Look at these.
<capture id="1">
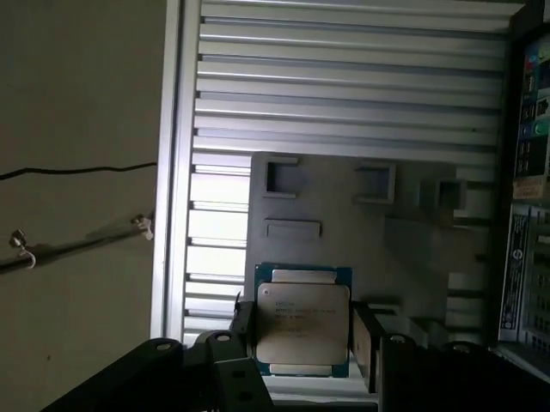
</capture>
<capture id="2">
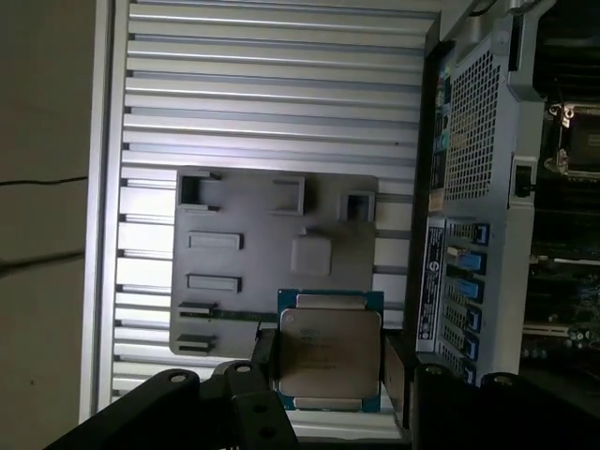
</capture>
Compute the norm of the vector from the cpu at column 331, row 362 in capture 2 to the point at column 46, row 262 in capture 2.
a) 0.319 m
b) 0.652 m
b)

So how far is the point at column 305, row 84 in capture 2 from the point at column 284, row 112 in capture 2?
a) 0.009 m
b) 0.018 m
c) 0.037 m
c)

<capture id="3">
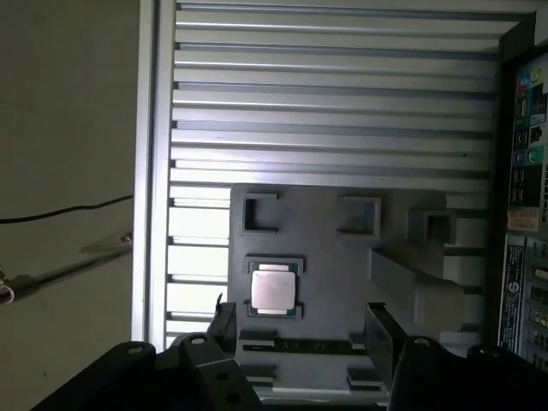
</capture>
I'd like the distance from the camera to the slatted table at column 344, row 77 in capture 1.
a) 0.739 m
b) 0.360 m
b)

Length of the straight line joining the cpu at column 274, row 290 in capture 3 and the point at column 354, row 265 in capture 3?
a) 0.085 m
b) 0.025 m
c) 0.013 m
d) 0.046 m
a)

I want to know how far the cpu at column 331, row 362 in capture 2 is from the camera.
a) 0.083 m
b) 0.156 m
b)

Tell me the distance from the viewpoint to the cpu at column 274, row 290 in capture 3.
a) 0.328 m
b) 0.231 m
a)

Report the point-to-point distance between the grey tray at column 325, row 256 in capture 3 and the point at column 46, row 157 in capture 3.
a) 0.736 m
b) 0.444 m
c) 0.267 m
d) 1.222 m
d)

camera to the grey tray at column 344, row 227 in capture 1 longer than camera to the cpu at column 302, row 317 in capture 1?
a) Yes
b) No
a)

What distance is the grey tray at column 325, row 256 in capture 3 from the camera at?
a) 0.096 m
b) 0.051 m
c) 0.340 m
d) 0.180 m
c)

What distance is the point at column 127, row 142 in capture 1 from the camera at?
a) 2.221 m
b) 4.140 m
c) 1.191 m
c)

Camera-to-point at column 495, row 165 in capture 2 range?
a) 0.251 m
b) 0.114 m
a)

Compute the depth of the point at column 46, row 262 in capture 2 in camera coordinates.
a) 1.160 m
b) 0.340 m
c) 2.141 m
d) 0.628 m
d)

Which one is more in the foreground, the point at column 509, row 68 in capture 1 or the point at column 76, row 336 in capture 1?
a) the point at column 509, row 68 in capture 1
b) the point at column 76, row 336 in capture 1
a)

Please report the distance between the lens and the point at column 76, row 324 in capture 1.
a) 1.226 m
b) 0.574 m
a)

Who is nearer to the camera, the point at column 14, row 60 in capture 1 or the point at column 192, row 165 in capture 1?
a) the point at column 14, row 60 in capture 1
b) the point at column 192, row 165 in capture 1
b)

